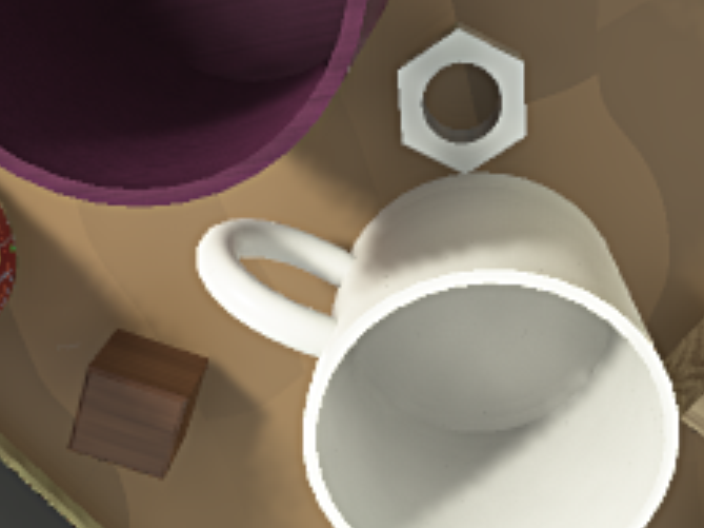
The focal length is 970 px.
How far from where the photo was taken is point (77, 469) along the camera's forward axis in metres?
0.32

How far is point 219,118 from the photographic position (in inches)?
8.75

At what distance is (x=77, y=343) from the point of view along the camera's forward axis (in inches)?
12.01

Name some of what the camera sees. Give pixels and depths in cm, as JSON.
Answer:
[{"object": "nut", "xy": [462, 140], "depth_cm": 25.9}, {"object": "mug", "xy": [468, 384], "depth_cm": 29.3}]

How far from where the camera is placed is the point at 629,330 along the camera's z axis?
20.2 centimetres
